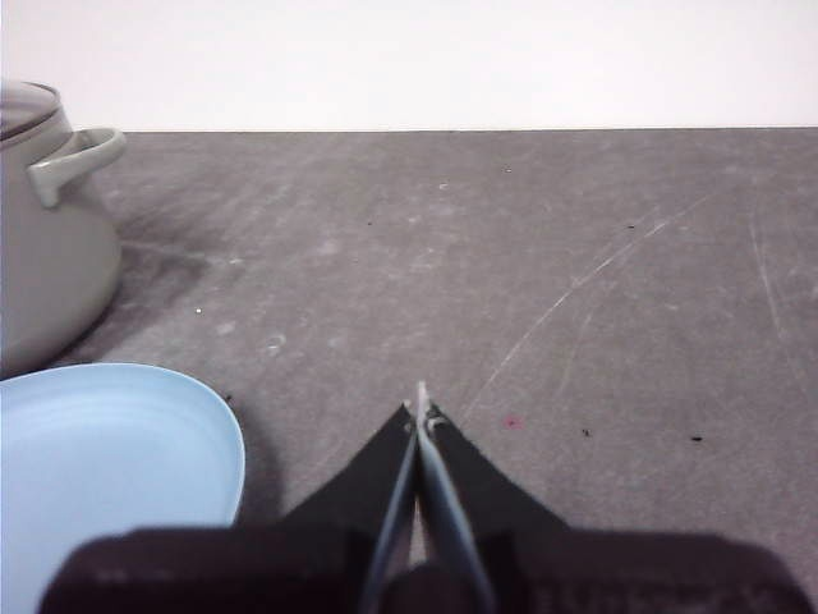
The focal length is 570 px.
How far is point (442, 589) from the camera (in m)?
0.079
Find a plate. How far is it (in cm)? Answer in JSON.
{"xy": [108, 468], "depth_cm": 28.1}
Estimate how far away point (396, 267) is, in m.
0.452
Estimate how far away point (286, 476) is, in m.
0.280
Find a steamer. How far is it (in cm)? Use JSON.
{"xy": [45, 237], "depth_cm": 32.7}
